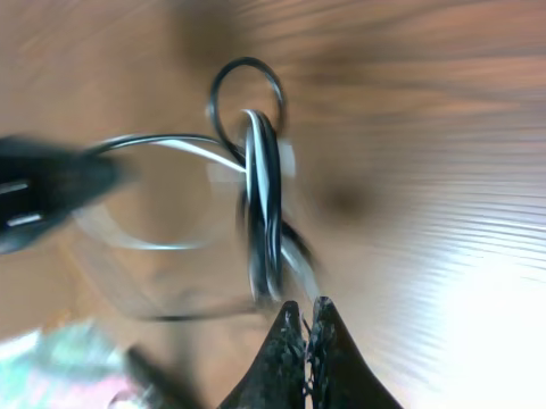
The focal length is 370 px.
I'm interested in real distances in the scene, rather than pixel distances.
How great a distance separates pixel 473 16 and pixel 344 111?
3.56 inches

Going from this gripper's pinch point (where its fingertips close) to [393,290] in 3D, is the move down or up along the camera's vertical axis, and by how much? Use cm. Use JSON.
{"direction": "down", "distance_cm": 2.2}

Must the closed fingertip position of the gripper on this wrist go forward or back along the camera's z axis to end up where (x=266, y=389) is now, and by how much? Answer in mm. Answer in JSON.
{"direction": "back", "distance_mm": 39}

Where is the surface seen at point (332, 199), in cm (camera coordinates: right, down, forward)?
(4.3, -0.4, 26.1)

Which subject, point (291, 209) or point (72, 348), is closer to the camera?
point (291, 209)

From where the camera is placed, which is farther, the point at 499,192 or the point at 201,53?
the point at 201,53

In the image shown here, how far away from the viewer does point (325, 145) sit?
25.7cm

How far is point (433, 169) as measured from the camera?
0.656 feet

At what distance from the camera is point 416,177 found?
0.686 ft

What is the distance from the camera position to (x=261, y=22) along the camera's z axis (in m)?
0.281

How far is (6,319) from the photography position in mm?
888

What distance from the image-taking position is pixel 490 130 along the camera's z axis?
0.174 metres

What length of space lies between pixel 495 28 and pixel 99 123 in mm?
574

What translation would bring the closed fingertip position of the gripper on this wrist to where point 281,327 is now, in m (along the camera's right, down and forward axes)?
(-0.005, -0.009, -0.019)

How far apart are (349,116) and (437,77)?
6.1cm

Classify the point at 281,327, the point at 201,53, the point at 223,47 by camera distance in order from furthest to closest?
the point at 201,53
the point at 223,47
the point at 281,327

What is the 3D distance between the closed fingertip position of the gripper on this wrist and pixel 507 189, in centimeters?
14.1

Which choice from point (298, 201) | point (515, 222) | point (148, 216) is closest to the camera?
point (515, 222)

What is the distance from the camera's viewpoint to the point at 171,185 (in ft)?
1.480

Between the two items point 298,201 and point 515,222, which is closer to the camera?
point 515,222

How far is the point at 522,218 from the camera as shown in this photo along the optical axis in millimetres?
171

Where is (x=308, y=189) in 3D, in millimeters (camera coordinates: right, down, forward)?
(27, -12, 277)

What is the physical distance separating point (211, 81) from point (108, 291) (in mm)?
567

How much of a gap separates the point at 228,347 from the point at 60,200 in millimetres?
258

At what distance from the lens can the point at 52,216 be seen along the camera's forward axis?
0.246 m

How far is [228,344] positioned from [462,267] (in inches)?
11.88

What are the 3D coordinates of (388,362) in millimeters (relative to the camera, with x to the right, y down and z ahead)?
(81, 111, 252)
